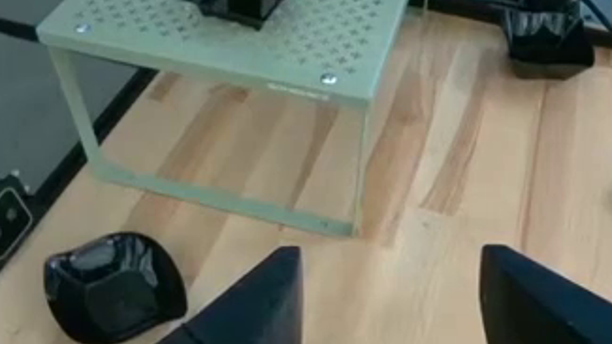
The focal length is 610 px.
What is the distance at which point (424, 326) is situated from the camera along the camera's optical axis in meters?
0.437

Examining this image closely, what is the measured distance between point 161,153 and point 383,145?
0.650 feet

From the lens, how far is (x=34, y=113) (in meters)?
1.800

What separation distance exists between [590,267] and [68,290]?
38.8 cm

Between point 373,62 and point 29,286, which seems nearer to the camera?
point 373,62

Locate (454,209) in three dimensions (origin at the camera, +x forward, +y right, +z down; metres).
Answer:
(0.505, 0.125, 0.031)

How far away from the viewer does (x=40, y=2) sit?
2.196 metres

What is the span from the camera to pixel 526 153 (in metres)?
0.546

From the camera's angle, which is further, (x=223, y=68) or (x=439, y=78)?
(x=439, y=78)

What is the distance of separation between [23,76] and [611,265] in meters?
1.860

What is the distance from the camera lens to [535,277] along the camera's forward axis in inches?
3.46

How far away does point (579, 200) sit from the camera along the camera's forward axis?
51.1cm

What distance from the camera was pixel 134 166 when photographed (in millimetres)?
540

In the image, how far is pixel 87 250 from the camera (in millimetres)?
454

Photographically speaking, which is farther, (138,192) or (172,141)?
(172,141)

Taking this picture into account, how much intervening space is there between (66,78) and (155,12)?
8.4 cm

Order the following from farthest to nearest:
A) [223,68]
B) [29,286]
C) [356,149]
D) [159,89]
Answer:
1. [159,89]
2. [356,149]
3. [29,286]
4. [223,68]

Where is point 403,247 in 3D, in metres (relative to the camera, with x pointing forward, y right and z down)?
(0.482, 0.078, 0.060)

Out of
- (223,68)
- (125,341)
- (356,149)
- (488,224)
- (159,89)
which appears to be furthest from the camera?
(159,89)

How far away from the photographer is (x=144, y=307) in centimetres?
42.7

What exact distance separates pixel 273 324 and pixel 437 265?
40.9 cm

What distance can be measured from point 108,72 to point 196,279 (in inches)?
10.31

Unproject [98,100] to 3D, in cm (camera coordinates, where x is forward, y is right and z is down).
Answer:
(59.9, -19.7, -6.8)
